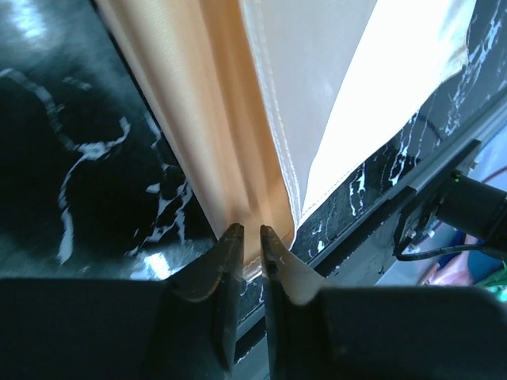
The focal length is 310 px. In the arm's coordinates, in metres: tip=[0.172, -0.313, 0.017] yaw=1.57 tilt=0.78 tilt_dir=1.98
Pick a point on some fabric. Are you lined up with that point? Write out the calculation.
Fabric: at (266, 91)
Going straight down, the gripper lands at: (242, 226)
Gap right in the picture ~ 0.016 m
Gap up in the picture ~ 0.063 m
Picture right, in the arm's axes = (cos(yaw), sin(yaw)) = (cos(1.57), sin(1.57)) = (0.001, 1.000)
Picture up, in the arm's axes = (-sin(yaw), cos(yaw)) = (-1.000, 0.001)
Move = gap right * picture right + gap up * picture up = 0.016 * (0.001, 1.000) + 0.063 * (-1.000, 0.001) = (-0.063, 0.016) m
Target = tip + move = (0.172, -0.313) + (-0.063, 0.016) = (0.109, -0.297) m
Distance to move = sqrt((-0.063)**2 + 0.016**2) = 0.065 m
Lined up (within 0.02 m)? 0.065 >= 0.02, so no
